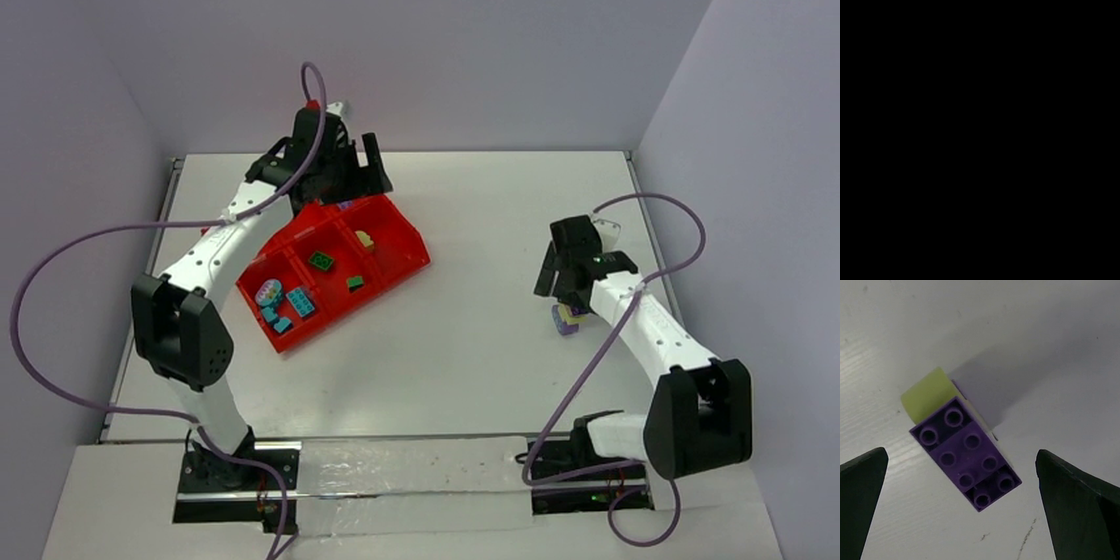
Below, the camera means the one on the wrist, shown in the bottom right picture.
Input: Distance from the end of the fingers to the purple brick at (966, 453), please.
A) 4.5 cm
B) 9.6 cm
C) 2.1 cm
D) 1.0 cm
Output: D)
